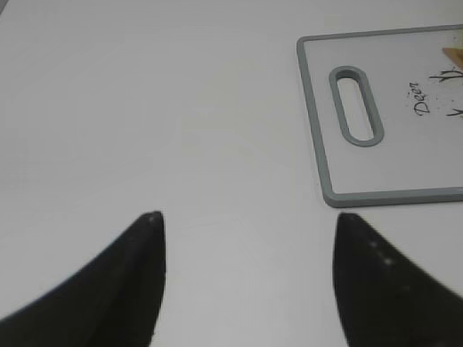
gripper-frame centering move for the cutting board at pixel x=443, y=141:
185 millimeters right, 82 millimeters down
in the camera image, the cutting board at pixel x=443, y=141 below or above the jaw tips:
above
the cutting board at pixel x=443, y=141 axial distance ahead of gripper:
280 millimeters
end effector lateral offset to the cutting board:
185 millimeters right
